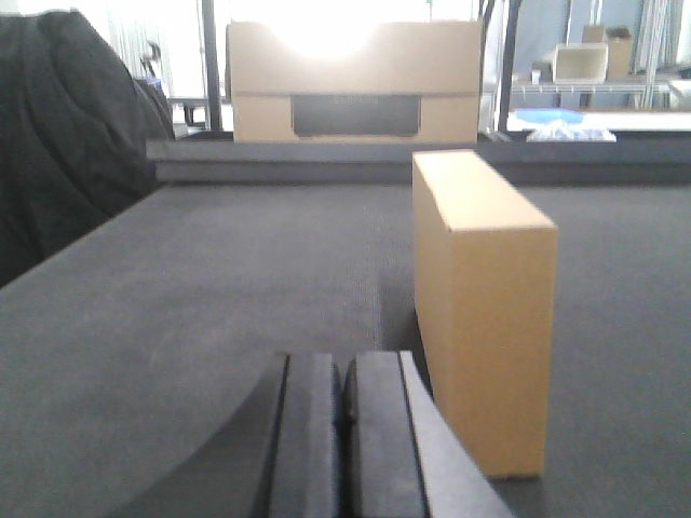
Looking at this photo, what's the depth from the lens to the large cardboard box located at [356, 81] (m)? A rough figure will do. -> 0.99 m
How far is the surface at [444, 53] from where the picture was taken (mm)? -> 976 mm
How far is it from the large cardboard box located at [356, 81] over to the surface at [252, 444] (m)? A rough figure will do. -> 0.96 m
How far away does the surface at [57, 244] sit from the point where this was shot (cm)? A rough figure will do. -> 115 cm
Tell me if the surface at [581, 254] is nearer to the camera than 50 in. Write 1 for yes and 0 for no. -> 1
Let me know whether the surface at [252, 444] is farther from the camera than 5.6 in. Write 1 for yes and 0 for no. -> 0
